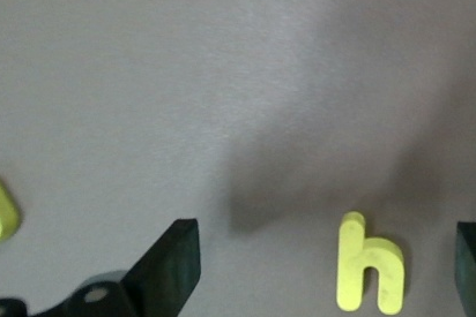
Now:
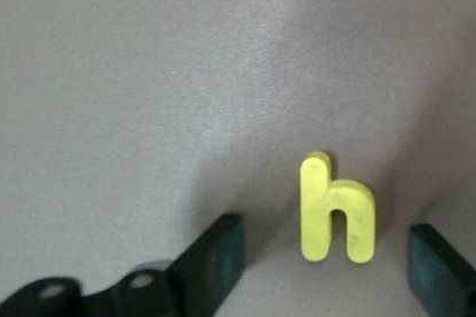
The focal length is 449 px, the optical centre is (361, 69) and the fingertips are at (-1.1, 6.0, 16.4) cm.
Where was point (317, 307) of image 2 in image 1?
out of view
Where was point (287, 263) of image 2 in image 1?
[321, 309]
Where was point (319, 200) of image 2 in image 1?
[355, 258]
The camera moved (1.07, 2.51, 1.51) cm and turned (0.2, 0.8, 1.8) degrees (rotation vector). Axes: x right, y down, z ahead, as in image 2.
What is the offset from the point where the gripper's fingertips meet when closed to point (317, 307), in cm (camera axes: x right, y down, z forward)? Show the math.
Match in image 1: out of view, so can't triangulate
Depth by eye ~ 15.0 cm
Right of the camera = (x - centre x) * depth / focal length = (317 - 361) * 15.0 / 449 = -1.5 cm
Down from the camera = (y - centre y) * depth / focal length = (307 - 69) * 15.0 / 449 = 8.0 cm
Offset = (right, down, depth) - fingertips = (-1.5, 8.0, 15.0) - (-1.1, 6.0, 16.4) = (-0.4, 2.0, -1.4) cm
If I closed now, would that point be between the fingertips? no
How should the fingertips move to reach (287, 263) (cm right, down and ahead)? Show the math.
Match in image 1: (321, 309)
Lens distortion: small
Without the rotation = (321, 309) rotated by (-0.2, -0.8, -1.8) degrees = (322, 313)
Disparity in y = 313 - 263 = 50 px
Pixels from centre = 313 - 69 = 244 px
Depth = (focal length * move down - pixels from centre * move ahead) / disparity = (449 * 2.51 - 244 * 1.51) / 50 = (1126.99 - 368.44) / 50 = 758.55 / 50 = 15.2 cm
Right of the camera = (x - centre x) * depth / focal length = (287 - 361) * 15.2 / 449 = -2.5 cm
Down from the camera = (y - centre y) * depth / focal length = (263 - 69) * 15.2 / 449 = 6.6 cm
Offset = (right, down, depth) - fingertips = (-2.5, 6.6, 15.2) - (-1.1, 6.0, 16.4) = (-1.4, 0.6, -1.2) cm
If I closed now, would that point be between the fingertips? yes
